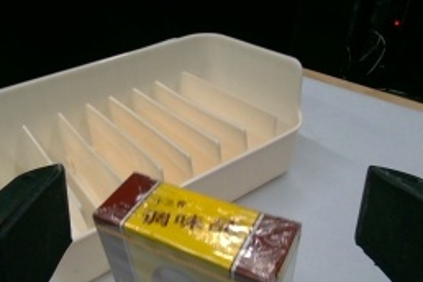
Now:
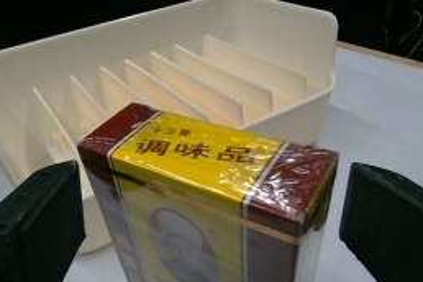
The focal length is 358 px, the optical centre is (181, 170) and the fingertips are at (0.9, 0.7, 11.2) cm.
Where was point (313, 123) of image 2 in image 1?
[284, 157]
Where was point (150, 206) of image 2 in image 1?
[154, 263]
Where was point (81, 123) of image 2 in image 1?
[67, 156]
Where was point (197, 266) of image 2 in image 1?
out of view
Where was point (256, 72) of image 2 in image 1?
[231, 111]
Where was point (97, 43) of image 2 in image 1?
[84, 82]
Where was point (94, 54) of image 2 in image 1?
[80, 93]
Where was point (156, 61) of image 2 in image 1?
[139, 98]
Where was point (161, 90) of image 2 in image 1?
[145, 129]
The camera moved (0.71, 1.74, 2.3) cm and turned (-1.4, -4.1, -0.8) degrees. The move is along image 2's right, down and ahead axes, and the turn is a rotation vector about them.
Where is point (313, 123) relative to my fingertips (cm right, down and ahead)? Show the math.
Same point in image 1: (284, 157)
Lens distortion: small
Without the rotation = (284, 157) rotated by (1.4, 4.1, 0.8) degrees = (313, 149)
Shift in y = 149 - 123 = 26 px
Pixels from centre = 149 - 170 = -21 px
Depth = (focal length * move down - pixels from centre * move ahead) / shift = (358 * 1.74 - (-21) * 2.3) / 26 = (622.92 - (-48.3)) / 26 = 671.22 / 26 = 25.8 cm
Right of the camera = (x - centre x) * depth / focal length = (313 - 181) * 25.8 / 358 = 9.5 cm
Down from the camera = (y - centre y) * depth / focal length = (123 - 170) * 25.8 / 358 = -3.4 cm
Offset = (right, down, depth) - fingertips = (9.5, -3.4, 25.8) - (0.9, 0.7, 11.2) = (8.6, -4.1, 14.6) cm
Between the fingers? no
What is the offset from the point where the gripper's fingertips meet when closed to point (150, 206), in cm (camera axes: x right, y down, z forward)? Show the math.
Same point in image 1: (154, 263)
Lens distortion: small
Without the rotation = (154, 263) rotated by (1.4, 4.1, 0.8) degrees = (179, 253)
Shift in y = 253 - 206 = 47 px
Pixels from centre = 253 - 170 = 83 px
Depth = (focal length * move down - pixels from centre * move ahead) / shift = (358 * 1.74 - 83 * 2.3) / 47 = (622.92 - 190.9) / 47 = 432.02 / 47 = 9.2 cm
Right of the camera = (x - centre x) * depth / focal length = (150 - 181) * 9.2 / 358 = -0.8 cm
Down from the camera = (y - centre y) * depth / focal length = (206 - 170) * 9.2 / 358 = 0.9 cm
Offset = (right, down, depth) - fingertips = (-0.8, 0.9, 9.2) - (0.9, 0.7, 11.2) = (-1.7, 0.2, -2.0) cm
Between the fingers? yes
